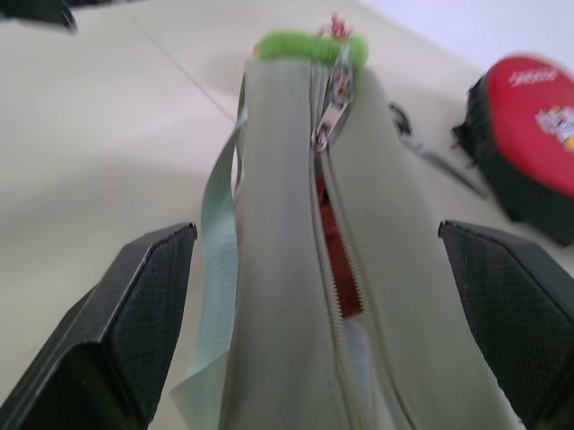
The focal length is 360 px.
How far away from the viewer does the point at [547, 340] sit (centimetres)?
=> ~6.1 cm
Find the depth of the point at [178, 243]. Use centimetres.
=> ~8.8 cm
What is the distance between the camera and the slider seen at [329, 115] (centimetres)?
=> ~14.9 cm
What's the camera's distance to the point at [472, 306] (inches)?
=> ~3.3 in
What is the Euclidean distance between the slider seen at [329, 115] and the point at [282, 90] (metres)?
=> ~0.024 m
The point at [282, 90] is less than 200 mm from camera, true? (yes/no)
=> Yes
